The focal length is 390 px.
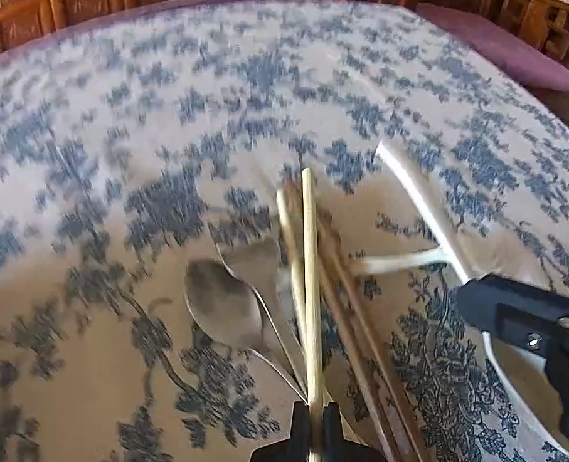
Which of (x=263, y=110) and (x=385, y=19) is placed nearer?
(x=263, y=110)

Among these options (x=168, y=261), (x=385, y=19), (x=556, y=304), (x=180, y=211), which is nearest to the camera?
(x=556, y=304)

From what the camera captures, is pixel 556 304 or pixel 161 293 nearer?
pixel 556 304

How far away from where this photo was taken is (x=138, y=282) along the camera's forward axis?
0.601 feet

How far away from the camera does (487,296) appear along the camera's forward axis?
12.5cm

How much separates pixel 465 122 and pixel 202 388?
0.996 ft

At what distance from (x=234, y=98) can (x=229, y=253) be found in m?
0.18

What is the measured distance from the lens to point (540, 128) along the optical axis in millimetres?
335

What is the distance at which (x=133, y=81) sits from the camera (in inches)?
13.35

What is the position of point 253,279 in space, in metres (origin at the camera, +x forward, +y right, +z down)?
(0.170, -0.014, 0.021)

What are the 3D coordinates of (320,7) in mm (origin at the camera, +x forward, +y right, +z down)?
(542, 47, -364)

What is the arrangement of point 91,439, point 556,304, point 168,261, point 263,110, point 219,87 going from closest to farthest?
point 556,304
point 91,439
point 168,261
point 263,110
point 219,87

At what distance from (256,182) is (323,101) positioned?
0.12 m

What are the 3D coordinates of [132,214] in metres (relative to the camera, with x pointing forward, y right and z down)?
(0.214, -0.088, -0.013)

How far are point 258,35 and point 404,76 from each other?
18.0 cm

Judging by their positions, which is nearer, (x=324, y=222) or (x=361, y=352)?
(x=361, y=352)

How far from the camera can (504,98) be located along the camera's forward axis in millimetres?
373

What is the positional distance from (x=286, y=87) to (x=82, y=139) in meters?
0.17

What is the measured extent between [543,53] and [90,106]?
1.33m

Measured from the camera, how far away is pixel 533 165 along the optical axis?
0.921ft

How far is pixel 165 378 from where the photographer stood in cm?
15.0

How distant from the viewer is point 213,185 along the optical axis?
231 mm

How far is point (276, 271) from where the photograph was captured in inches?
6.79
